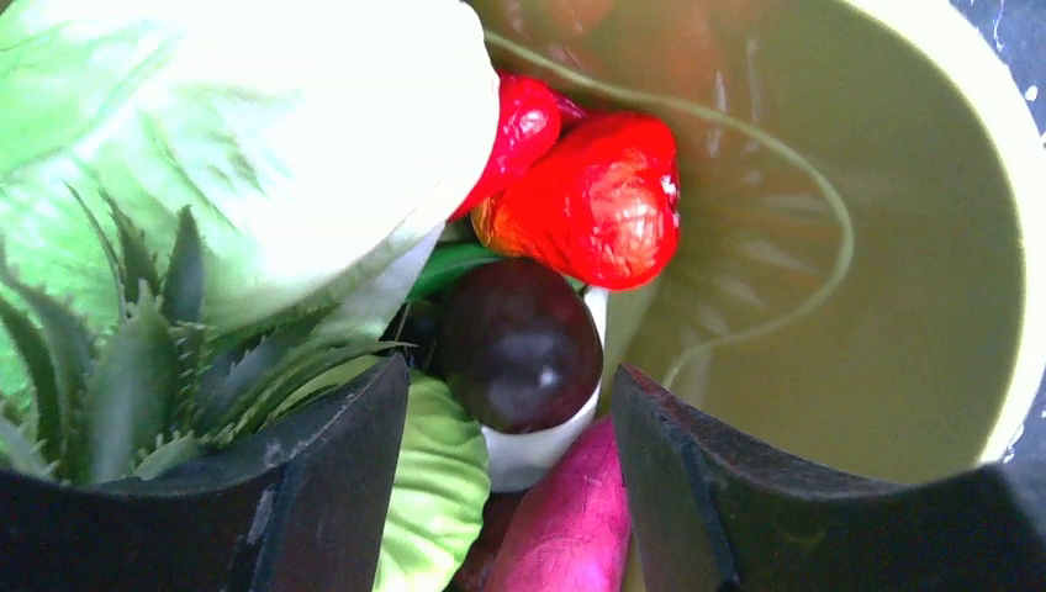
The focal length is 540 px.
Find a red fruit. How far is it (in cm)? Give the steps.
Position in the image: (586, 215)
Opposite edges: (540, 262), (675, 153)
Size in the image = √((675 - 540)² + (262 - 153)²) = 174 px
True size ≈ 5.6 cm
Depth = focal length · true size / size in the image = 540 · 5.6 / 174 = 17.4 cm
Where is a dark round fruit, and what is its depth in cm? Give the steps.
Position in the image: (521, 348)
Opposite edges: (490, 262), (545, 429)
Size in the image = √((545 - 490)² + (429 - 262)²) = 176 px
True size ≈ 6.1 cm
Depth = focal length · true size / size in the image = 540 · 6.1 / 176 = 18.7 cm
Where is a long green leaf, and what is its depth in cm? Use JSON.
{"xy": [132, 389], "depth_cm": 10.1}
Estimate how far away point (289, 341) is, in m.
0.147
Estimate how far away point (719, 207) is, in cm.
17.6
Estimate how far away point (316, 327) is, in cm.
15.9
